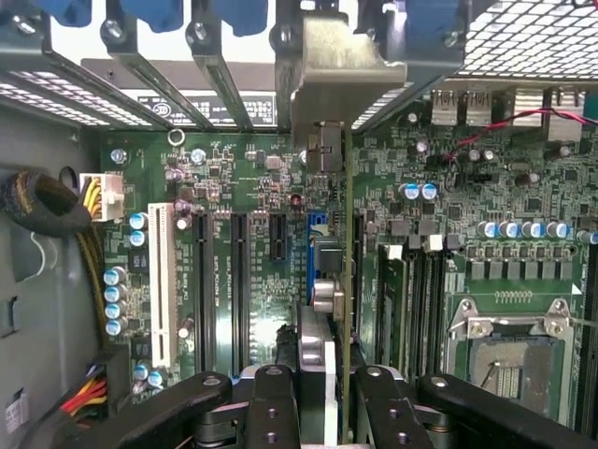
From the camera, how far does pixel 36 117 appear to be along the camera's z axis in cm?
15.1

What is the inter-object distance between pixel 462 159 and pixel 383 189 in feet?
0.15

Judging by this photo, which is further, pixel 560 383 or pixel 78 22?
pixel 560 383

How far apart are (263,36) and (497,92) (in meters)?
0.14

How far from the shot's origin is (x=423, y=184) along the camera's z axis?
197 mm

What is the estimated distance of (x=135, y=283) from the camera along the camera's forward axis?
0.657ft

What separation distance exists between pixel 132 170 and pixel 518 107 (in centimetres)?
19.7

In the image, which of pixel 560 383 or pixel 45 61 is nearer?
pixel 45 61

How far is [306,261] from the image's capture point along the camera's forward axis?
0.670 ft

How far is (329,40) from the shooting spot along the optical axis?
0.09 m

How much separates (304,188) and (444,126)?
0.08 m

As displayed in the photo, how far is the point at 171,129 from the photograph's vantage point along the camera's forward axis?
0.19 meters

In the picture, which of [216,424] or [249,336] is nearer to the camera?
[216,424]

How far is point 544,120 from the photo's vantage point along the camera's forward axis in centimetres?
17.6

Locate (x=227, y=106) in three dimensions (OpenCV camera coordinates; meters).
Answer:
(-0.028, -0.048, 0.145)

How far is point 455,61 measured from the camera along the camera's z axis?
3.60 inches

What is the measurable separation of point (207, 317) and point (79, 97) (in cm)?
12.4

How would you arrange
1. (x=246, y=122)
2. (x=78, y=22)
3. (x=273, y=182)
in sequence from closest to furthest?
(x=78, y=22) → (x=246, y=122) → (x=273, y=182)

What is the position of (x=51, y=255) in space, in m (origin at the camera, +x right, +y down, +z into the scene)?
(-0.106, 0.012, 0.157)

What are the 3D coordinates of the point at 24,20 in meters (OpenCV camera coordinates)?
(-0.064, -0.049, 0.085)

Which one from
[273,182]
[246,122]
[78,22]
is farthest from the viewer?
[273,182]

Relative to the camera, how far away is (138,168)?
0.642ft
